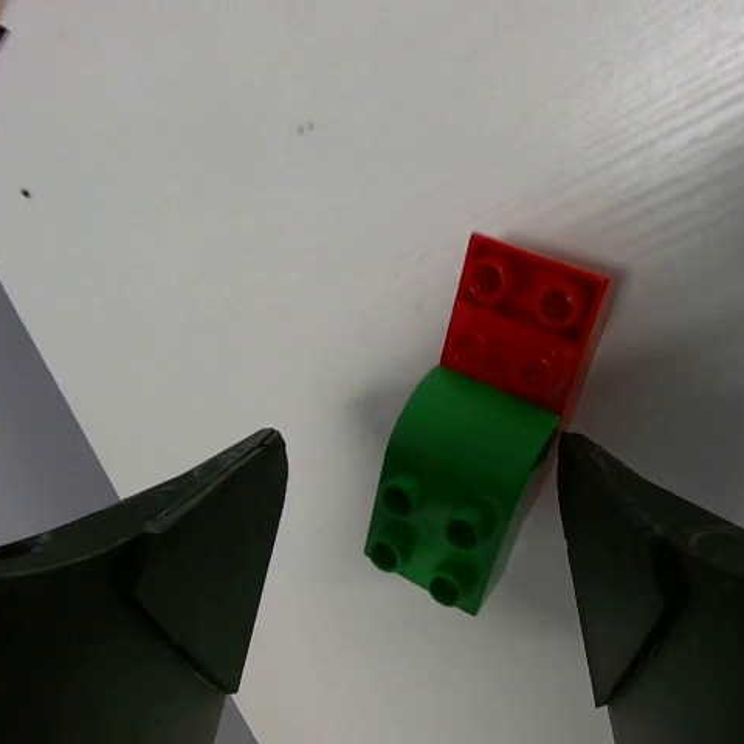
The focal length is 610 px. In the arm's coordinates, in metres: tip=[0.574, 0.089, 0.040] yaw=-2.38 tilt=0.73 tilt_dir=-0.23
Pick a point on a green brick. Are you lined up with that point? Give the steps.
Green brick: at (458, 502)
Where the gripper would land if lowered straight down: (419, 446)
Gap right in the image ≈ 0.017 m
Gap up in the image ≈ -0.005 m
Image right, in the arm's axes = (cos(yaw), sin(yaw)) = (cos(-2.38), sin(-2.38)) = (-0.724, -0.690)
Image up, in the arm's axes = (-sin(yaw), cos(yaw)) = (0.690, -0.724)
Move = gap right * image right + gap up * image up = 0.017 * (-0.724, -0.690) + (-0.005) * (0.690, -0.724) = (-0.016, -0.008) m
Target = tip + move = (0.574, 0.089) + (-0.016, -0.008) = (0.558, 0.081) m
Length of the move = sqrt((-0.016)^2 + (-0.008)^2) = 0.018 m
Lined up (within 0.02 m)? 0.018 < 0.02, so yes
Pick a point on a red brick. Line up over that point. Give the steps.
Red brick: at (527, 323)
Where the gripper would land if lowered straight down: (419, 446)
Gap right in the image ≈ 0.026 m
Gap up in the image ≈ 0.032 m
Image right, in the arm's axes = (cos(yaw), sin(yaw)) = (cos(-2.38), sin(-2.38)) = (-0.724, -0.690)
Image up, in the arm's axes = (-sin(yaw), cos(yaw)) = (0.690, -0.724)
Move = gap right * image right + gap up * image up = 0.026 * (-0.724, -0.690) + 0.032 * (0.690, -0.724) = (0.003, -0.041) m
Target = tip + move = (0.574, 0.089) + (0.003, -0.041) = (0.577, 0.048) m
Length of the move = sqrt(0.003^2 + (-0.041)^2) = 0.041 m
Already lined up (within 0.02 m)? 0.041 >= 0.02, so no
